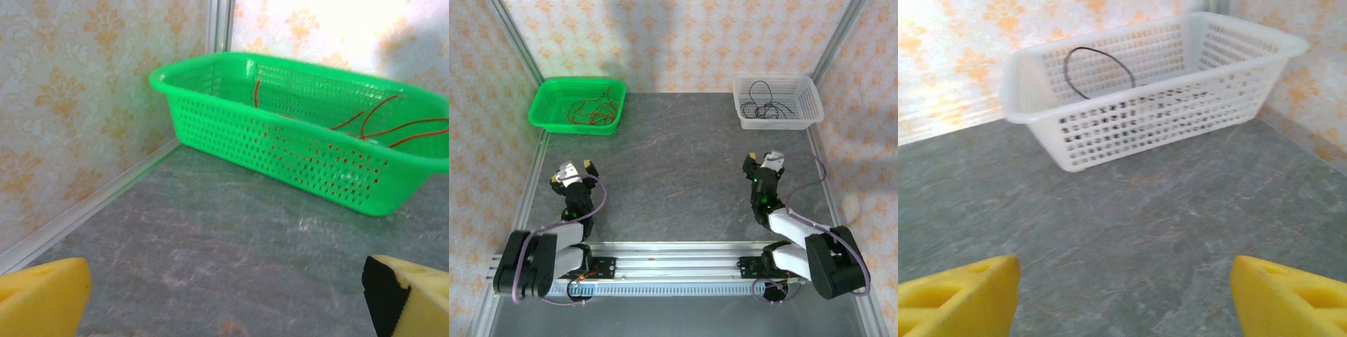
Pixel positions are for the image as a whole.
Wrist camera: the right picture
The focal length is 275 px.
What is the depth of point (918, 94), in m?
0.44
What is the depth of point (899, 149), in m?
0.46
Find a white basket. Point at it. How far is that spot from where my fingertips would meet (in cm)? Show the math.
Where the fingertips would meet: pixel (1126, 269), depth ~ 9.3 cm
White basket: pixel (1143, 116), depth ~ 30.0 cm
Forward = object depth - fingertip depth = 30.0 - 9.3 = 20.7 cm
Right of the fingertips ~ 2.0 cm
Down from the fingertips ~ -9.0 cm
Straight-line distance = sqrt(forward**2 + right**2 + down**2) = sqrt(20.7**2 + 2.0**2 + (-9.0)**2) = 22.7 cm
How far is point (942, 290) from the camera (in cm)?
7.1
